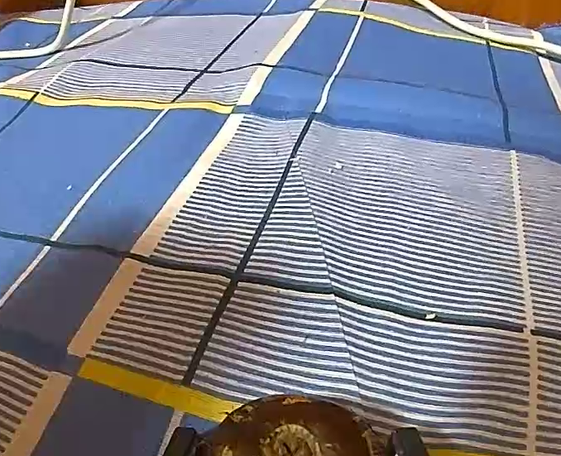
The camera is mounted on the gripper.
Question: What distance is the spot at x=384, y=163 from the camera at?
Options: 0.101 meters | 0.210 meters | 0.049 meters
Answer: 0.210 meters

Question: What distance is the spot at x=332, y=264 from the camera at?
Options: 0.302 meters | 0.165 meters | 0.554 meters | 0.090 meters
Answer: 0.165 meters

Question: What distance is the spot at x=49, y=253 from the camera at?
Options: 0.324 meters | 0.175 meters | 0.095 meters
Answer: 0.175 meters

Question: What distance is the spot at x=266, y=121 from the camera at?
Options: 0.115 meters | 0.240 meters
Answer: 0.240 meters

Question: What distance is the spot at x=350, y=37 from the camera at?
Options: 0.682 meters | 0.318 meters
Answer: 0.318 meters

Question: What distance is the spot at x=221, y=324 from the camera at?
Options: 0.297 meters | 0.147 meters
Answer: 0.147 meters

